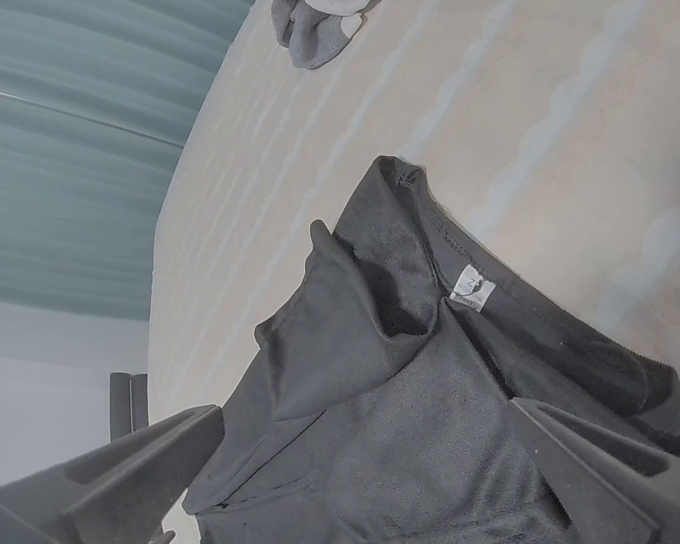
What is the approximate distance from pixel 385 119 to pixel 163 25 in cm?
147.5

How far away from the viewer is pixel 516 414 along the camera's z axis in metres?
0.082

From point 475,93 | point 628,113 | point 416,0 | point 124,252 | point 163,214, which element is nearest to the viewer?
point 628,113

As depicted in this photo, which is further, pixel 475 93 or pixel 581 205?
pixel 475 93

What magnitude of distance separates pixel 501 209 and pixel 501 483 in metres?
0.131

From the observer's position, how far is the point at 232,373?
37.7 centimetres

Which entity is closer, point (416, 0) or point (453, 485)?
point (453, 485)

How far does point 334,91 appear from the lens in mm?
286

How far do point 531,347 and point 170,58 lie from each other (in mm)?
1666

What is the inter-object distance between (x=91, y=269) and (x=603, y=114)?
8.215 feet

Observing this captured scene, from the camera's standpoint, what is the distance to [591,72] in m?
0.108

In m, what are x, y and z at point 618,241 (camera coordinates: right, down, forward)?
(0.115, -0.011, 0.100)

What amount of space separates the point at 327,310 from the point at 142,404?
248.4cm

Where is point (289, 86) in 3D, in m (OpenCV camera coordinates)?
(-0.072, -0.252, 0.382)

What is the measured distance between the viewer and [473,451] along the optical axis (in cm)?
12.7

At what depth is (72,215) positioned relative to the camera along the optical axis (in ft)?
4.890

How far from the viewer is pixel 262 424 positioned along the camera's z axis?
279 millimetres

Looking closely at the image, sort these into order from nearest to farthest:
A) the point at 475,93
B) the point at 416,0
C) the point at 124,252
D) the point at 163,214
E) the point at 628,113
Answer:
1. the point at 628,113
2. the point at 475,93
3. the point at 416,0
4. the point at 163,214
5. the point at 124,252

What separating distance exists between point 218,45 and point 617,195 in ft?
5.299

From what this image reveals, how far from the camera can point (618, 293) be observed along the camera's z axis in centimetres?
9.8

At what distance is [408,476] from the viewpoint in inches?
5.90

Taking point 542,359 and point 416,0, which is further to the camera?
point 416,0

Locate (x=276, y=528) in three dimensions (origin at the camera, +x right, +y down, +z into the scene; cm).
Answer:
(-6.2, 24.2, 24.5)
